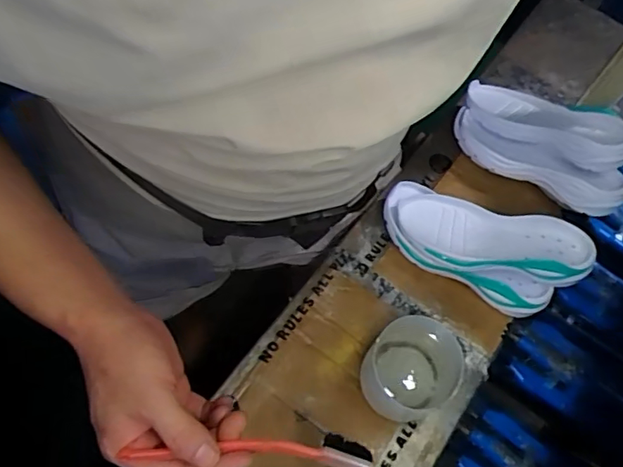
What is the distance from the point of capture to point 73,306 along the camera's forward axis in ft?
1.219

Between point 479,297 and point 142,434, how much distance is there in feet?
1.396

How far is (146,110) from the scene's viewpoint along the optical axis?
1.007ft

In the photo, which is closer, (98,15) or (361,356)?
(98,15)

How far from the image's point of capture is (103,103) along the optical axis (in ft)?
0.986

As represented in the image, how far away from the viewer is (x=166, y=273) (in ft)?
2.484

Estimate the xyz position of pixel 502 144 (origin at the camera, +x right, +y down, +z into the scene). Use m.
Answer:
(0.262, -0.122, 0.709)

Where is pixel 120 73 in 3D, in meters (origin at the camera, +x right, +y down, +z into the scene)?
(-0.095, -0.080, 0.275)

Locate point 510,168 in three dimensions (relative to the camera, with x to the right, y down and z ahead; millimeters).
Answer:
(264, -86, 684)

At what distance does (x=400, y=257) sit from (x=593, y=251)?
0.228 m

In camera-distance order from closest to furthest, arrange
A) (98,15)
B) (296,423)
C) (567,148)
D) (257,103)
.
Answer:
(98,15) → (257,103) → (296,423) → (567,148)

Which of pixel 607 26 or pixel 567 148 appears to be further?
pixel 607 26

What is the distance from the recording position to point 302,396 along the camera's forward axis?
589 mm

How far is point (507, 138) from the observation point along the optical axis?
0.705 m

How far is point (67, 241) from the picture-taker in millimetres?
403

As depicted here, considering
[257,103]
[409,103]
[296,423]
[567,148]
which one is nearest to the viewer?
[257,103]

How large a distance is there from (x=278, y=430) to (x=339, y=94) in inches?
14.80

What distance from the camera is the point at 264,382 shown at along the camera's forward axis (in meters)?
0.581

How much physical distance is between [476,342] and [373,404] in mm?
151

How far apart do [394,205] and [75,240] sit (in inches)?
14.68

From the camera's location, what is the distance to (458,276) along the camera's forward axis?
2.103 ft

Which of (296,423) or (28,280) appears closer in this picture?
(28,280)

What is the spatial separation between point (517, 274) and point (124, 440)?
0.479m
